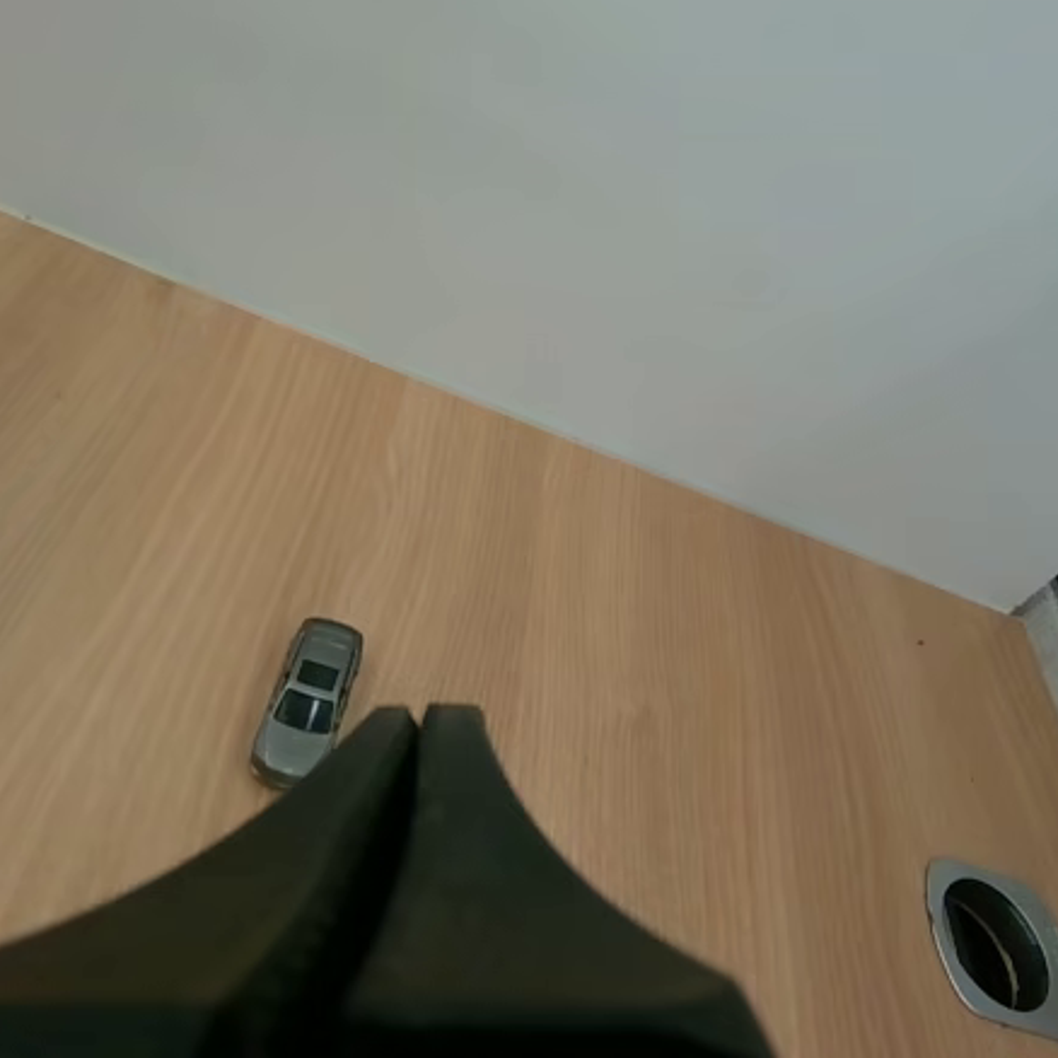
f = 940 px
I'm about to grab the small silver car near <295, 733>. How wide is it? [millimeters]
about 26 millimeters
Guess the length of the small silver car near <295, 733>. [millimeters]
about 62 millimeters
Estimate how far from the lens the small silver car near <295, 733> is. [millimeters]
about 320 millimeters
